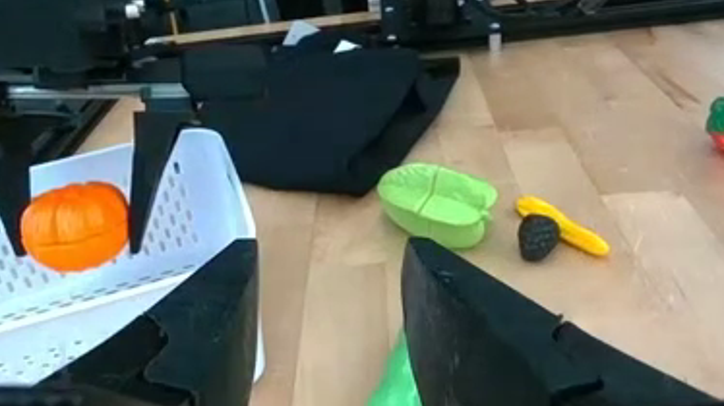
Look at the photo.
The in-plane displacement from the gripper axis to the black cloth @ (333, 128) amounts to 1 in to the right and 4 in down.
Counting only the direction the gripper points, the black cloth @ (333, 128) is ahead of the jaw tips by 15 in.
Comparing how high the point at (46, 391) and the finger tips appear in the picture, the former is lower.
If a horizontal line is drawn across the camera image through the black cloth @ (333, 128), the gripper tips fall below it.
